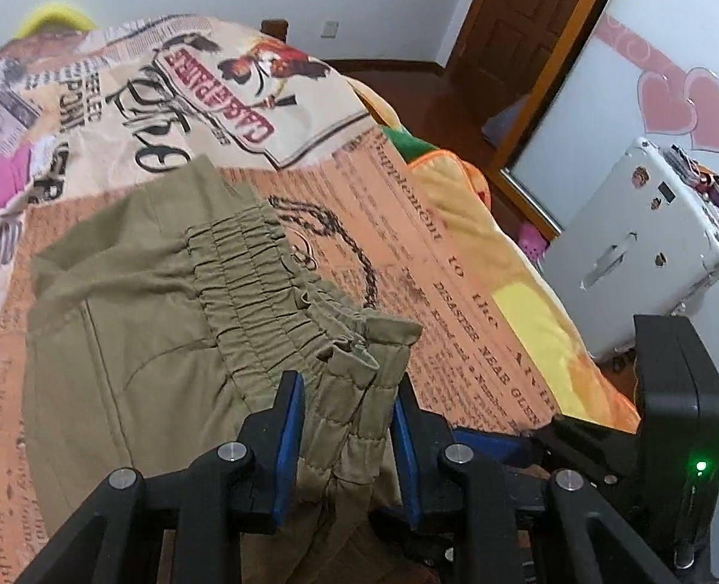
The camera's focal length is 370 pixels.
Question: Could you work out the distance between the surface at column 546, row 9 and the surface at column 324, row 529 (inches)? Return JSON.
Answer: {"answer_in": 84.2}

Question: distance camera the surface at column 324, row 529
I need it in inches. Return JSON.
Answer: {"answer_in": 4.6}

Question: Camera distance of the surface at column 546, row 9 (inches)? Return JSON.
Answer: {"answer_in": 49.8}

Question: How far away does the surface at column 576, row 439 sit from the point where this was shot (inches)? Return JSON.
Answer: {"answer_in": 6.6}

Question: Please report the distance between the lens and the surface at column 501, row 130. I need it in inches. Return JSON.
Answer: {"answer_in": 60.0}

